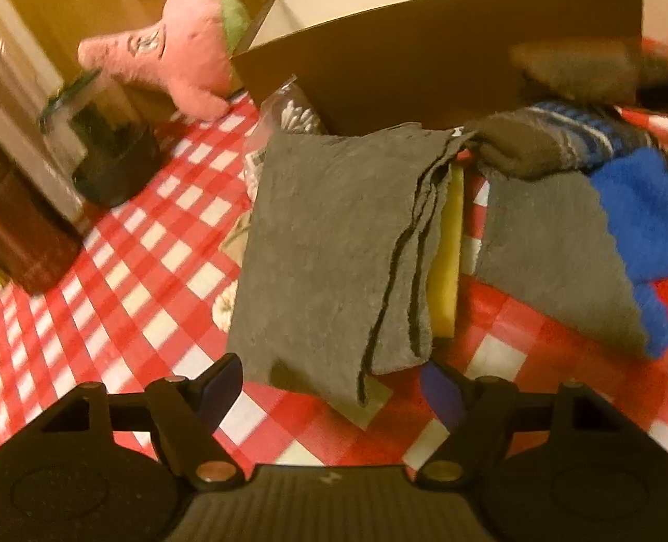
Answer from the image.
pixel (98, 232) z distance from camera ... 16.0 inches.
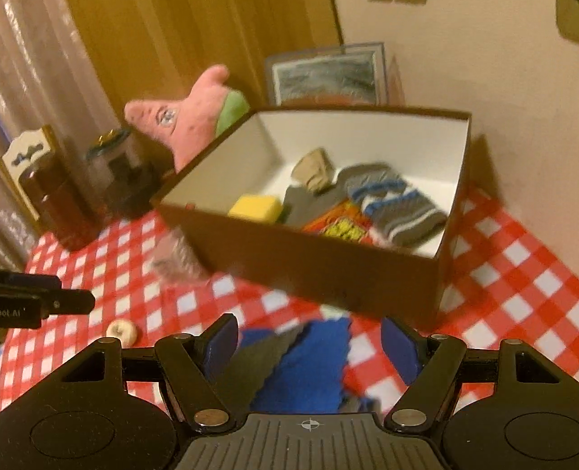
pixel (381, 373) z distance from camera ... 11.2 inches.
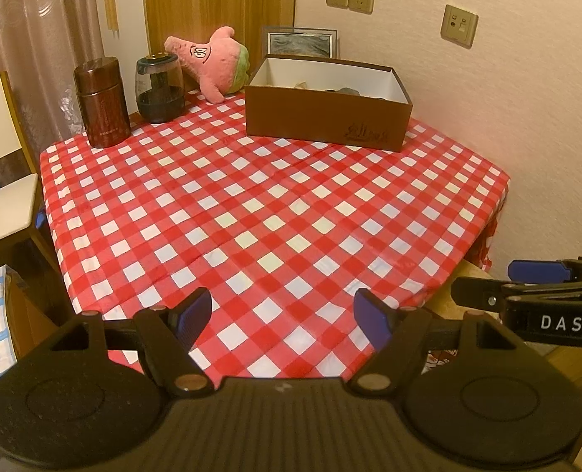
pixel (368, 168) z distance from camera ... 22.9 inches.
